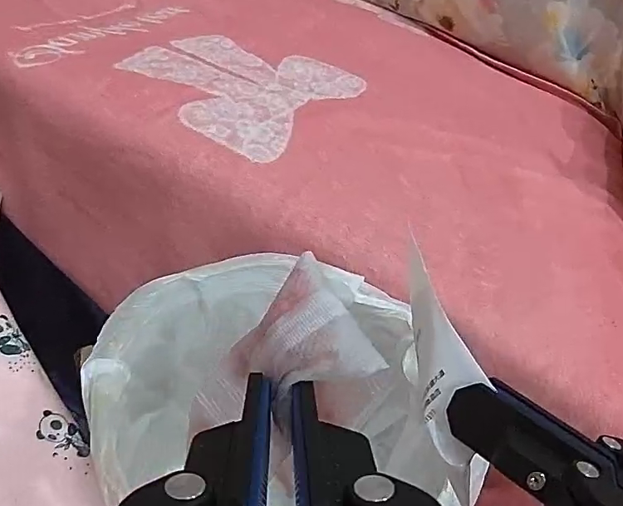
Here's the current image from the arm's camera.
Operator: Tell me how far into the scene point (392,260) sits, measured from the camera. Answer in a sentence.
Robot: The camera is separated from point (392,260) by 40.5 cm.
